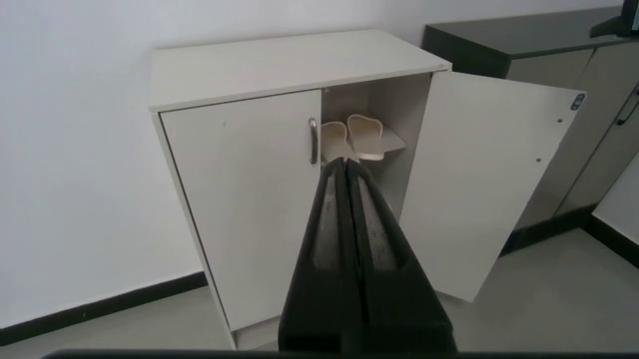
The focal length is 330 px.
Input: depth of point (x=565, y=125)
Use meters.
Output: 0.582 m, roughly.
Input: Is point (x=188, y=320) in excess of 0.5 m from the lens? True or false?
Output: true
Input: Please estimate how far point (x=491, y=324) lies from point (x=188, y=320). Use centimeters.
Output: It comes to 102.7 cm.
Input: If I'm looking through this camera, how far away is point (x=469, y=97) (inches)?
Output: Close to 24.5 in.
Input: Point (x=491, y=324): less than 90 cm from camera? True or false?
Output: false
